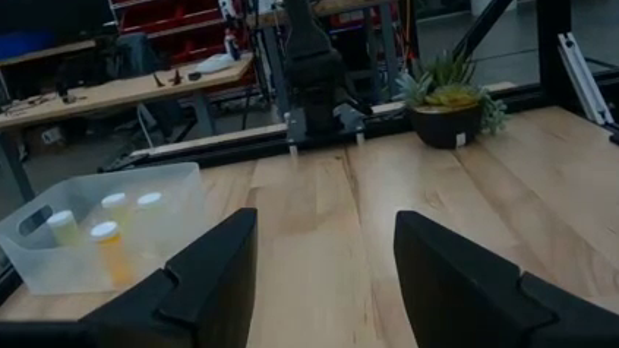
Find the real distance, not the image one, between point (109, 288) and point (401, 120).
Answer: 19.6 inches
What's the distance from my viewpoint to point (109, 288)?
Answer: 19.0 inches
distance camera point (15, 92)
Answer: 142.1 inches
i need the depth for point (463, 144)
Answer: 26.2 inches
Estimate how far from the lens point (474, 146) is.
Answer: 26.0 inches
